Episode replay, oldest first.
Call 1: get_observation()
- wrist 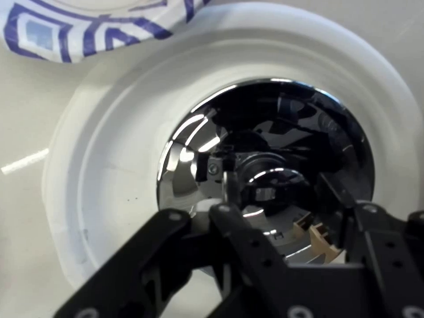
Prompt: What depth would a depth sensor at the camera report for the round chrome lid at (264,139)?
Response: Approx. 0.181 meters

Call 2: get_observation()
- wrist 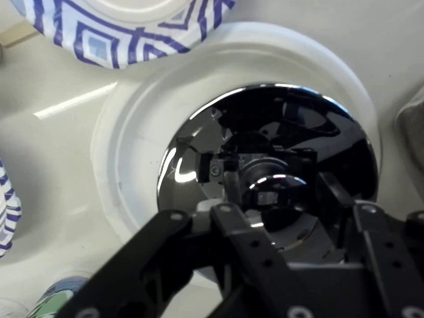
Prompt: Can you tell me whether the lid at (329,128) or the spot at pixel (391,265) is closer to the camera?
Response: The spot at pixel (391,265)

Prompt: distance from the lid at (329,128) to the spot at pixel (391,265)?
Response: Approx. 0.105 meters

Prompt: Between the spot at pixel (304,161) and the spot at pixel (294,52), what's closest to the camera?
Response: The spot at pixel (304,161)

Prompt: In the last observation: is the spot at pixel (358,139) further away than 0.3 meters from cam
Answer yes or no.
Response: No

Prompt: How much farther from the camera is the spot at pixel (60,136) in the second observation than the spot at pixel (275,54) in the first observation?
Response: 0.090 meters

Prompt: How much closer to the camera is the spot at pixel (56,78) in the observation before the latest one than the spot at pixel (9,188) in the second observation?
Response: 0.053 meters

